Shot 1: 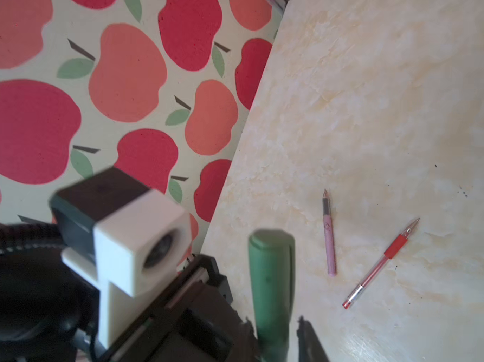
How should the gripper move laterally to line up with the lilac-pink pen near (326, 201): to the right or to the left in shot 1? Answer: right
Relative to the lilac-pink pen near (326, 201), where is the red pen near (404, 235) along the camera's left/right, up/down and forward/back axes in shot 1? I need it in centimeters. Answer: 6.9 cm to the right / 3.6 cm down / 9.3 cm back
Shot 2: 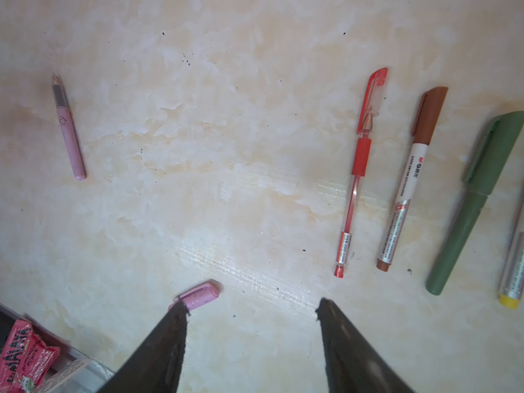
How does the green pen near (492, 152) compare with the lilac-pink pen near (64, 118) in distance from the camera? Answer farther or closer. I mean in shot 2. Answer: closer
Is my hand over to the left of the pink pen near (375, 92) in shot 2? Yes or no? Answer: yes
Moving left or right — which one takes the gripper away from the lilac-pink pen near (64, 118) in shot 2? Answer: right
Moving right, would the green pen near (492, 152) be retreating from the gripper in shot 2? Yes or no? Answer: yes
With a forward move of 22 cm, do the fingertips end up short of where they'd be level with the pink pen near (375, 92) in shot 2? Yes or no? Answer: no
